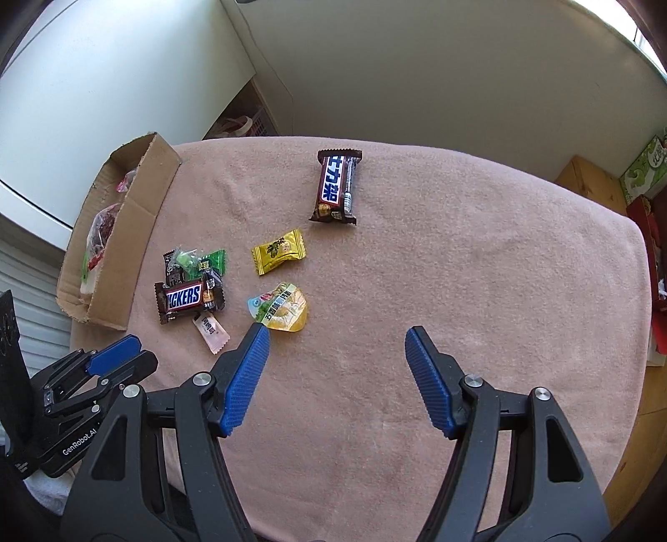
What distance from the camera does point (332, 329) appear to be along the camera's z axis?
0.621ft

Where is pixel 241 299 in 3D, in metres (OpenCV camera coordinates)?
(-0.081, 0.032, 0.213)

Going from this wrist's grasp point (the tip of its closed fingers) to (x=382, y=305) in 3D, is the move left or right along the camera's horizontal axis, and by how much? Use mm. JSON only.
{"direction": "right", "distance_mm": 34}

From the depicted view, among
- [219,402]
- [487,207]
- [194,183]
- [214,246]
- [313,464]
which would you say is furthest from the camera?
[194,183]

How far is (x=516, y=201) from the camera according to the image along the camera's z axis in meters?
0.19

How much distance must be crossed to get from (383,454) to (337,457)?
0.04 metres

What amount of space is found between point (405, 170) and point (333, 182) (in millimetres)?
70

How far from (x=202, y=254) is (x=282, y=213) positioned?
9.4 centimetres

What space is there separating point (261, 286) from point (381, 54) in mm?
575

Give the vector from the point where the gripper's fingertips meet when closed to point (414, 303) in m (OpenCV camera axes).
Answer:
(0.058, -0.007, 0.053)

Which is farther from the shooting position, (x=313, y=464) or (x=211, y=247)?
(x=211, y=247)

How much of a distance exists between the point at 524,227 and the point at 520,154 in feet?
1.96

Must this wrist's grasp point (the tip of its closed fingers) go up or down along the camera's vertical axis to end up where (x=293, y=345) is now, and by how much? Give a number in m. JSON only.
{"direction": "down", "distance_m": 0.028}

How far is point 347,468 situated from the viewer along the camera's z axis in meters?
0.15

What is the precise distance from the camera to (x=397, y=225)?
206mm

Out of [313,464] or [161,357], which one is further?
[161,357]

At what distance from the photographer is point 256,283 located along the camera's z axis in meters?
0.21

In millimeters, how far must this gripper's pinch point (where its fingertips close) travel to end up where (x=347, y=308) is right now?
64

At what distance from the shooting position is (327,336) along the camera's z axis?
18.8 centimetres

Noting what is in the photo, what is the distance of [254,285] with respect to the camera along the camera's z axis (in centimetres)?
21.5

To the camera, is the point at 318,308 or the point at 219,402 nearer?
the point at 219,402

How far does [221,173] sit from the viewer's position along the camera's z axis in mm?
268

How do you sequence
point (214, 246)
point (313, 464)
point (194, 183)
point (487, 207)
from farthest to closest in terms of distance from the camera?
1. point (194, 183)
2. point (214, 246)
3. point (487, 207)
4. point (313, 464)

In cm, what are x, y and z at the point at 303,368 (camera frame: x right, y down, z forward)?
(-2.4, 8.1, 18.3)

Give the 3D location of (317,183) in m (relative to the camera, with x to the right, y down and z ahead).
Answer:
(-0.017, -0.075, 0.236)

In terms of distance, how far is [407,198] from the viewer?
21.1 cm

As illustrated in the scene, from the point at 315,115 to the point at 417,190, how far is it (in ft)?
2.09
